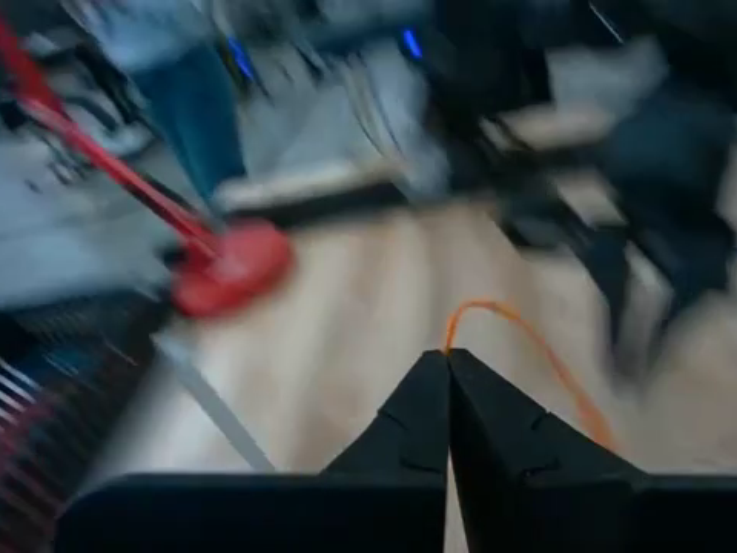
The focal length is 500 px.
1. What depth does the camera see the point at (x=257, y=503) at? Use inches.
1.4 in
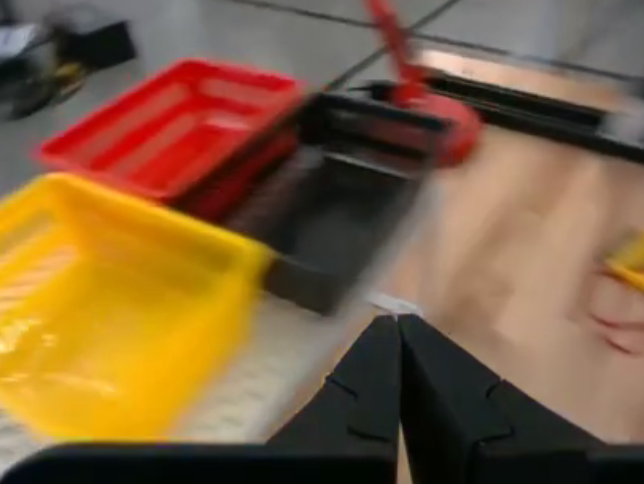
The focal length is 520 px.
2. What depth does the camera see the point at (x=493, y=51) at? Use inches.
108.3 in
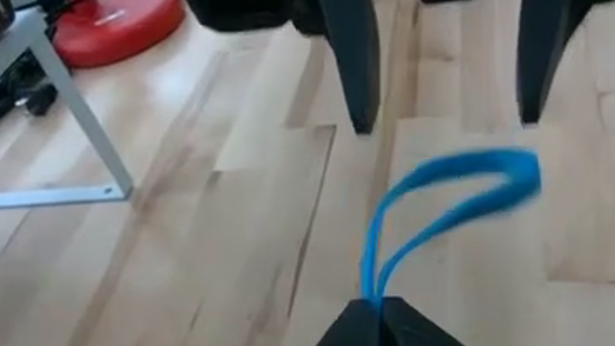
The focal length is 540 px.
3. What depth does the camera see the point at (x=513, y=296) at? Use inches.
10.2 in
